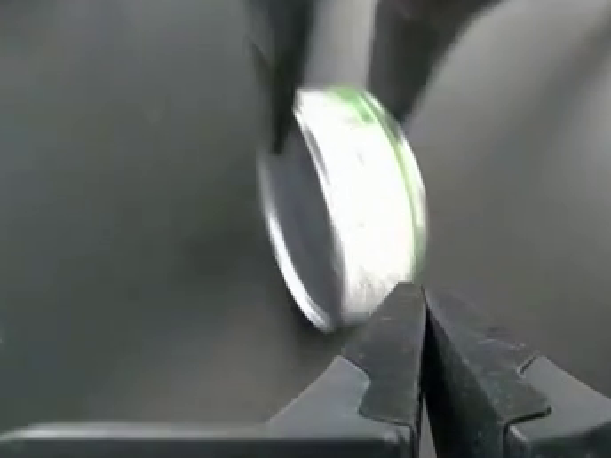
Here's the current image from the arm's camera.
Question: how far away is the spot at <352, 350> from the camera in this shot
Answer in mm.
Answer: 76 millimetres

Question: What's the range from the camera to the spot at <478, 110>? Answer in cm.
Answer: 31.0 centimetres

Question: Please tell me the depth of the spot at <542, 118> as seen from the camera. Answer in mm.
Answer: 317 millimetres

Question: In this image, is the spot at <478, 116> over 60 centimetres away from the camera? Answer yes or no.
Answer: no

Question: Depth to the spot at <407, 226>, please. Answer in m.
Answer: 0.171 metres

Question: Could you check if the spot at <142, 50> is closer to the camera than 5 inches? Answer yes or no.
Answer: no

